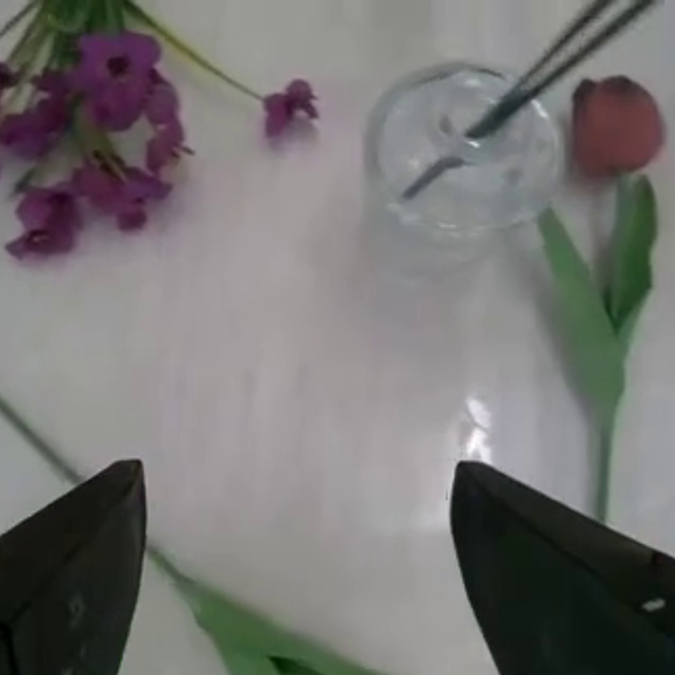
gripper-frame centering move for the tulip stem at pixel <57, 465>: 9 cm left; 9 cm down
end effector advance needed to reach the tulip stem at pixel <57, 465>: 17 cm
